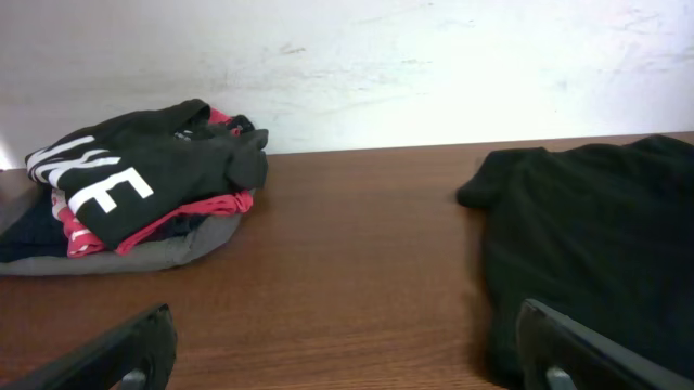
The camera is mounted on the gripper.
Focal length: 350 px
Answer right or left: where is the dark fabric at 589,206 relative to the grey garment at 159,255 in the photo?
=> Right
Keeping the camera still, which direction would the cloth at 128,168 have to move to be centred left-to-right in the image? Answer left or right.
=> Right
can you tell me if the cloth at 128,168 is down or up from the grey garment at 159,255 in the picture?
=> Up
Is the gripper's fingertip position short of the grey garment at 159,255 after moving 0.4 m forward?
=> No
